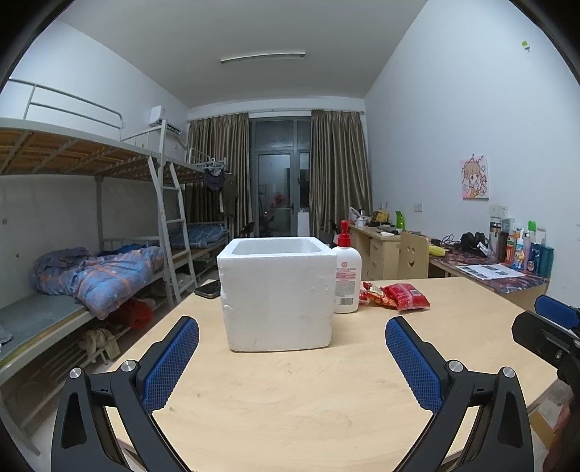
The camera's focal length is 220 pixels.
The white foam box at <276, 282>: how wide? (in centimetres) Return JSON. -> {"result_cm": 16.5}
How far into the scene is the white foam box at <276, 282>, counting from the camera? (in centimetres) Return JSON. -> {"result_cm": 31.0}
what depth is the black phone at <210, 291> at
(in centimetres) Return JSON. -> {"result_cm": 56.3}
